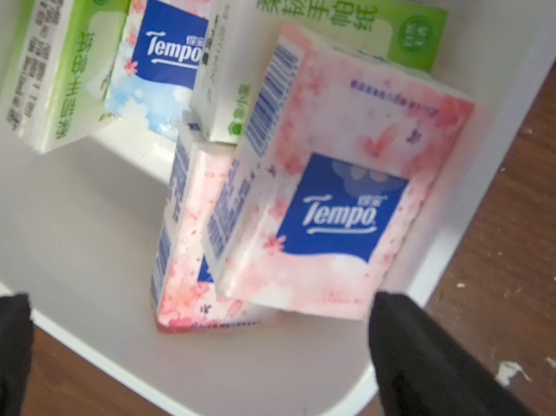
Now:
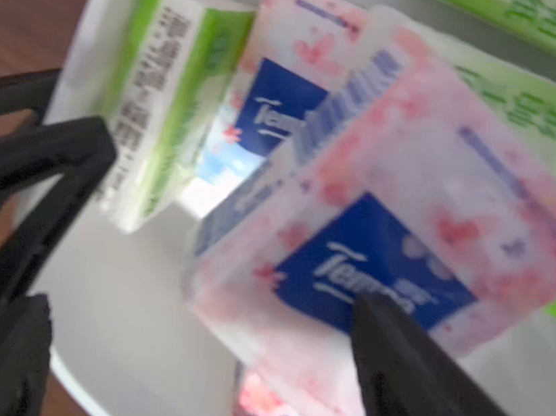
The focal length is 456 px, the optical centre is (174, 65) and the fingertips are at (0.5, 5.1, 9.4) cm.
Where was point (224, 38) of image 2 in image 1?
out of view
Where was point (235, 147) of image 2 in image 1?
[134, 78]
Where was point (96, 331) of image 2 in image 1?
[28, 247]
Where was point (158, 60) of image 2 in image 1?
out of view
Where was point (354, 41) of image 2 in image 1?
out of view
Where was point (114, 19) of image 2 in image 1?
out of view
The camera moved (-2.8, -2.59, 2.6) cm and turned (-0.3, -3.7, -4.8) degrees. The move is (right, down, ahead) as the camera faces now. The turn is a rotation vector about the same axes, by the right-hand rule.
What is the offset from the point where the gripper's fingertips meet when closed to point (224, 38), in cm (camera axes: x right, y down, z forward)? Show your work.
Match in image 1: out of view, so can't triangulate
Depth: about 13.9 cm
Right of the camera = (x - centre x) * depth / focal length = (224 - 174) * 13.9 / 456 = 1.5 cm
Down from the camera = (y - centre y) * depth / focal length = (38 - 65) * 13.9 / 456 = -0.8 cm
From the fingertips = (right, down, depth) - fingertips = (1.5, -0.8, 13.9) - (0.5, 5.1, 9.4) = (1.0, -5.9, 4.5) cm
Between the fingers? no
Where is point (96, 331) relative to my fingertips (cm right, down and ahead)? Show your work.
Match in image 1: (28, 247)
Lens distortion: small
With the camera's turn undone = (28, 247) rotated by (0.3, 3.7, 4.8) degrees = (46, 229)
Shift in y = 229 - 331 = -102 px
Pixels from centre = 229 - 65 = 164 px
Depth = (focal length * move down - pixels from centre * move ahead) / shift = (456 * (-2.59) - 164 * 2.6) / (-102) = (-1181.04 - 426.4) / (-102) = -1607.44 / (-102) = 15.8 cm
Right of the camera: about -2.7 cm
Down from the camera: about 8.6 cm
From the fingertips = (right, down, depth) - fingertips = (-2.7, 8.6, 15.8) - (0.5, 5.1, 9.4) = (-3.2, 3.5, 6.4) cm
Between the fingers? no
